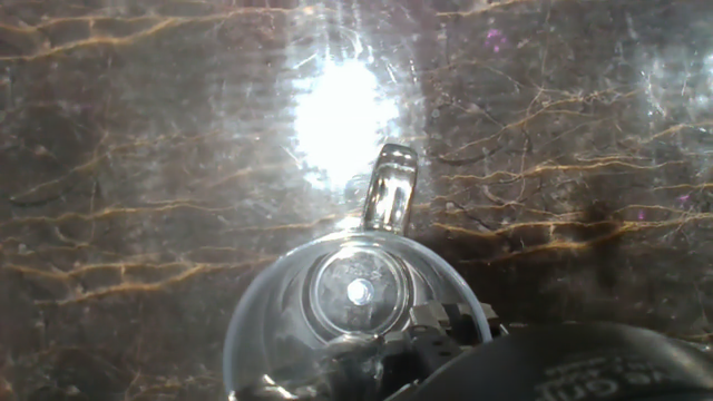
Need depth of point (176, 203) from the camera. Answer in centimeters. A rough figure will do.
Answer: 30 centimeters
need distance point (176, 203) to point (197, 250)
Answer in centimeters. A rough figure will do.
Answer: 3 centimeters
distance camera point (474, 98)
Answer in centimeters. A rough figure will do.
Answer: 30 centimeters
